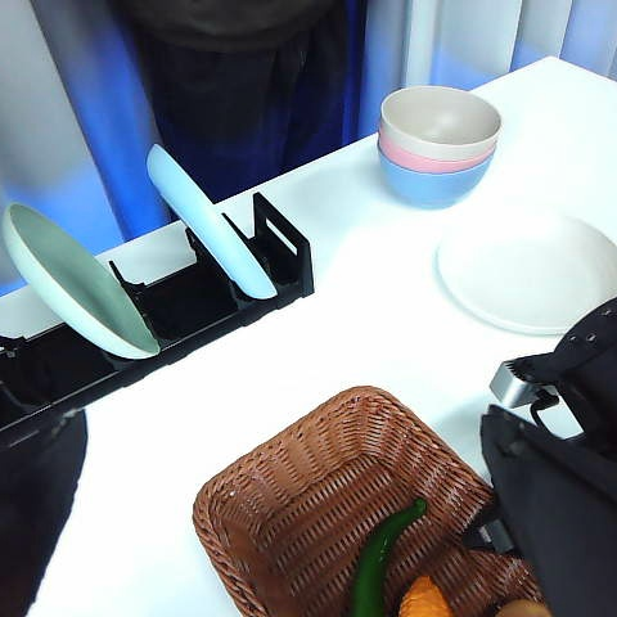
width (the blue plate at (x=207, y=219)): 3.1 centimeters
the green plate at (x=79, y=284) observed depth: 56.0 centimeters
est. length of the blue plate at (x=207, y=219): 19.1 centimeters
